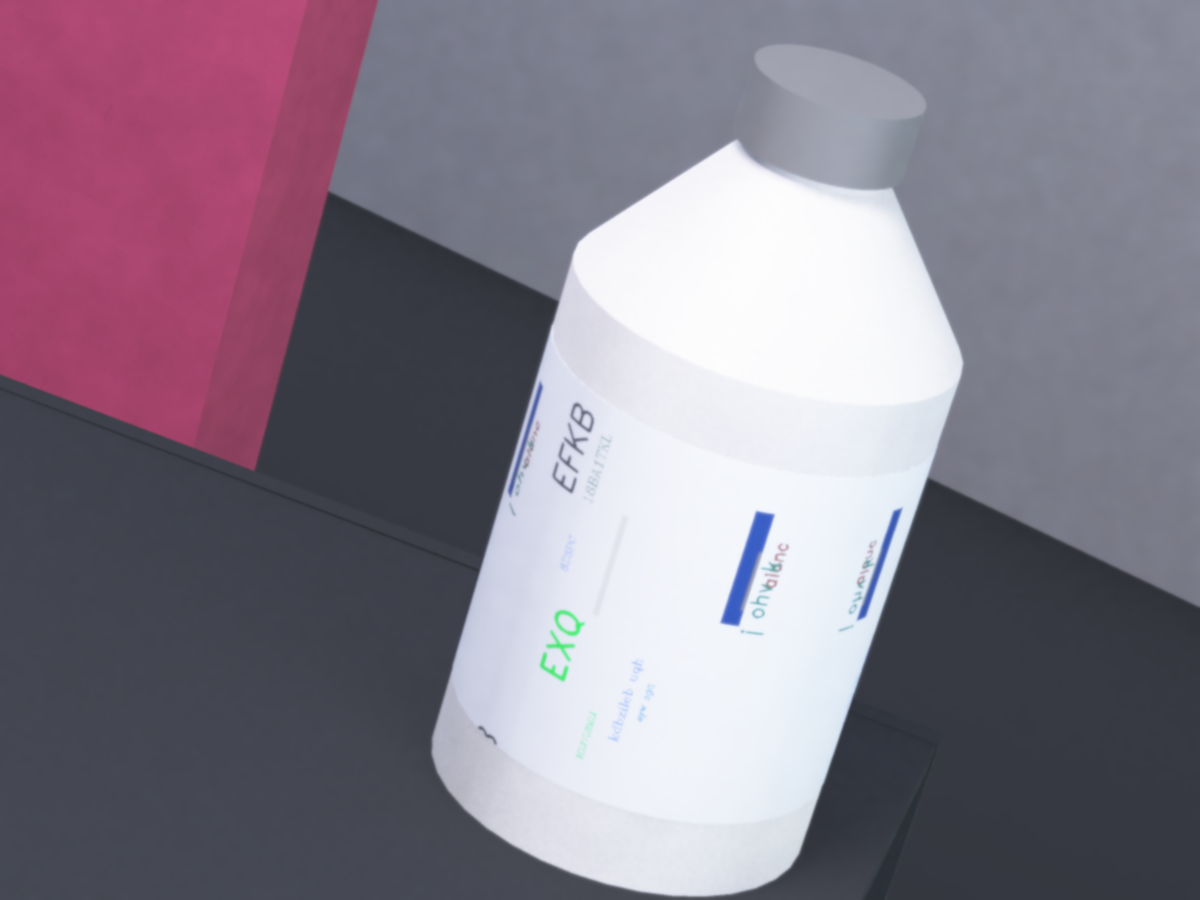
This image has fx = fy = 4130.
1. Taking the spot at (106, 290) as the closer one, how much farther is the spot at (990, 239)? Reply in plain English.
2.0 metres farther.
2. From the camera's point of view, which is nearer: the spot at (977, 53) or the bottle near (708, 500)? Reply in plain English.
Closer: the bottle near (708, 500)
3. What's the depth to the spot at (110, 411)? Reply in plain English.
2.1 metres.
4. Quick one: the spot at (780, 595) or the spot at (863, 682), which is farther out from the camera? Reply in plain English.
Probably the spot at (863, 682).
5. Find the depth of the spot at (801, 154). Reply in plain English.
It's roughly 0.7 metres from the lens.
